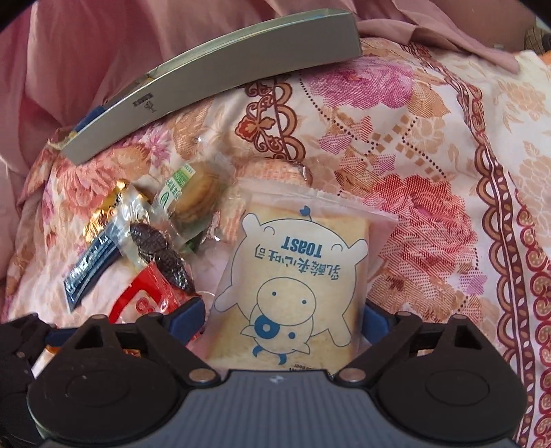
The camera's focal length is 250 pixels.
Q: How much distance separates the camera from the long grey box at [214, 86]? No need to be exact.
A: 0.17 meters
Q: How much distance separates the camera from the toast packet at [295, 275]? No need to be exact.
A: 0.12 meters
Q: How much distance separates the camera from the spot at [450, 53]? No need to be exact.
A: 0.22 meters
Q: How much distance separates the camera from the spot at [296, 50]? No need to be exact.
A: 0.14 meters
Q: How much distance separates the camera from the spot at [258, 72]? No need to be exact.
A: 0.16 meters
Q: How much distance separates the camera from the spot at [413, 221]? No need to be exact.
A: 0.15 meters
